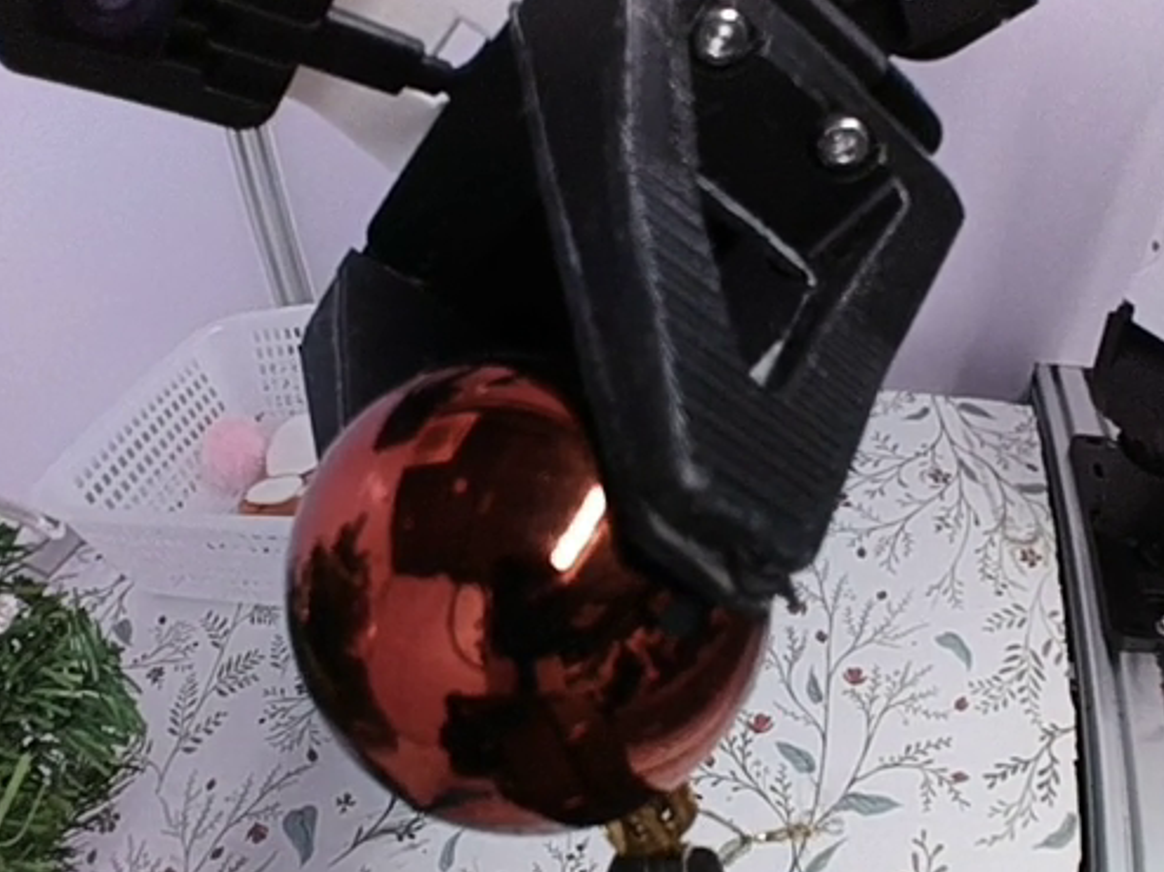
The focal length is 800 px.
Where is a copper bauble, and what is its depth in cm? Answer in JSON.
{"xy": [510, 672], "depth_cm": 6.1}
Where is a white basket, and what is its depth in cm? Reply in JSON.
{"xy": [128, 489], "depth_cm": 48.6}
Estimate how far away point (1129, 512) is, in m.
0.421
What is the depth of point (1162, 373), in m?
0.358
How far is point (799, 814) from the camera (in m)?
0.334
